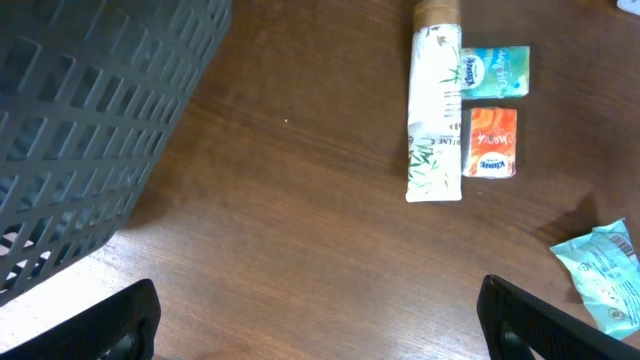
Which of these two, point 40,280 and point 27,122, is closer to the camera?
point 27,122

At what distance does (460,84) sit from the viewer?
332 millimetres

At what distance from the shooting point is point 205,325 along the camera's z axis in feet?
1.275

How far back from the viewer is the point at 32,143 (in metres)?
0.179

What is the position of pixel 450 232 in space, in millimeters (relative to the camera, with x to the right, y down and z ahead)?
(152, 61, 381)

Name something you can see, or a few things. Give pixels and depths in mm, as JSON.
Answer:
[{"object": "dark basket", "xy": [90, 130], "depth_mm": 223}]

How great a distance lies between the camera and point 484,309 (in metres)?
0.092

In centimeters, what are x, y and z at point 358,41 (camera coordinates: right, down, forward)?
(4.2, -15.9, 37.0)

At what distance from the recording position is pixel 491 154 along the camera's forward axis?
0.351 m

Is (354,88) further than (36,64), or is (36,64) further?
(354,88)

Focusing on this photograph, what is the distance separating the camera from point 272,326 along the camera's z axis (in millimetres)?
388

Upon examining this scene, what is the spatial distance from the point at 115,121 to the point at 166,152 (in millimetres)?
137

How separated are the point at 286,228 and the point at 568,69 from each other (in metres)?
0.375

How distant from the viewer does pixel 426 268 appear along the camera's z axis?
38.3 cm

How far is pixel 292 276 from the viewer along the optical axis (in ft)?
1.263

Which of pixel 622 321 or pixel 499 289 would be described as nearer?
pixel 499 289

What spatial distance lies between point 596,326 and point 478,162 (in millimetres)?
253

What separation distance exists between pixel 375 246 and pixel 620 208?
29.2cm
